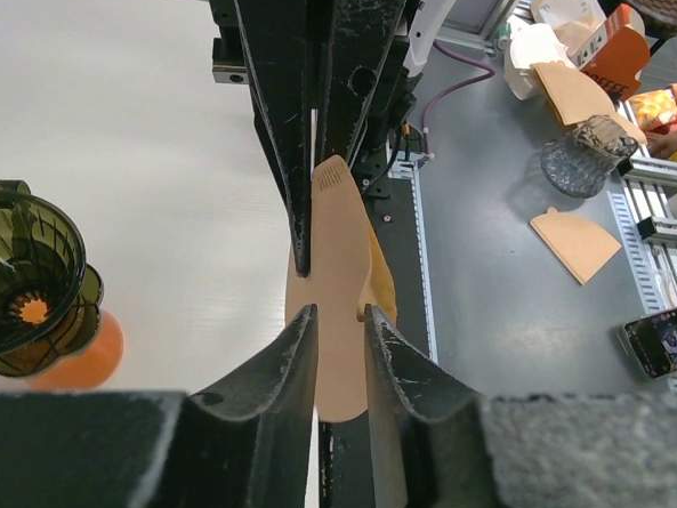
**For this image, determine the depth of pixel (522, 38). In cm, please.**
Roughly 76.5 centimetres

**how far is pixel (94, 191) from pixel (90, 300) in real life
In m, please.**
Roughly 0.235 metres

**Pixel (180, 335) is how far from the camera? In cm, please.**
Roughly 46.4 centimetres

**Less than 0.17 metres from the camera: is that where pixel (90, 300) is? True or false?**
False

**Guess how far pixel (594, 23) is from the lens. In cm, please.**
Roughly 79.7 centimetres

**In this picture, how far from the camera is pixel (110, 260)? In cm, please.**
Roughly 47.9 centimetres

